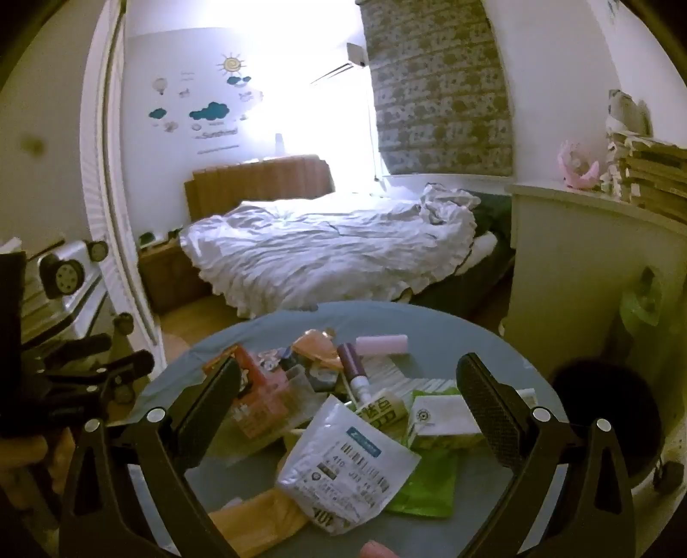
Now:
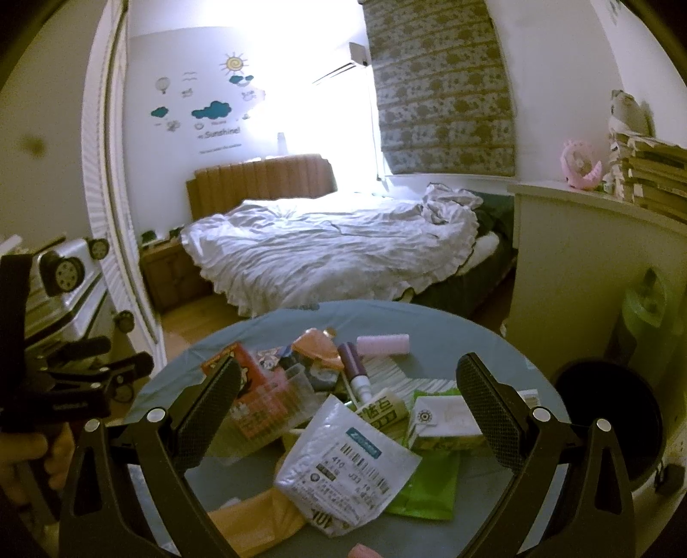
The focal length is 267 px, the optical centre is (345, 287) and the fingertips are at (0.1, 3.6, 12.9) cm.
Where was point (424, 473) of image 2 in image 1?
[424, 471]
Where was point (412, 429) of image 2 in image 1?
[411, 428]
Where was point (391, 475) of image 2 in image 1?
[391, 473]
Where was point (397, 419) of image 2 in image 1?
[396, 418]
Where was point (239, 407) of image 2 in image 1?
[240, 407]
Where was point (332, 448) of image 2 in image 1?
[333, 447]
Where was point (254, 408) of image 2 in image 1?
[255, 409]
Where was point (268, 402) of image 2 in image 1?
[269, 403]
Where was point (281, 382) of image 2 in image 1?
[281, 383]
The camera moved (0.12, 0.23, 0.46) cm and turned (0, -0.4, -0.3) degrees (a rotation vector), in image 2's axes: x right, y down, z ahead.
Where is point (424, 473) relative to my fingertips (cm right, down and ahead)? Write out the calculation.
Same point in image 1: (424, 471)
Lens distortion: too large to triangulate
Estimated depth ≈ 18.8 cm
Right of the camera ≈ 7.1 cm
Down from the camera ≈ 16.6 cm
Offset = (right, down, depth) − fingertips = (7.1, 16.6, 18.8) − (0.1, 3.6, 12.9) = (7.0, 13.0, 5.9) cm
If I closed now, would that point be between the fingertips? no
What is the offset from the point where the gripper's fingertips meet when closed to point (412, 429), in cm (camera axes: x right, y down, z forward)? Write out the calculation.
Same point in image 1: (411, 428)
Lens distortion: too large to triangulate
Estimated depth ≈ 19.7 cm
Right of the camera ≈ 5.6 cm
Down from the camera ≈ 11.9 cm
Offset = (right, down, depth) − fingertips = (5.6, 11.9, 19.7) − (0.1, 3.6, 12.9) = (5.5, 8.3, 6.8) cm
If I closed now, would that point be between the fingertips? no
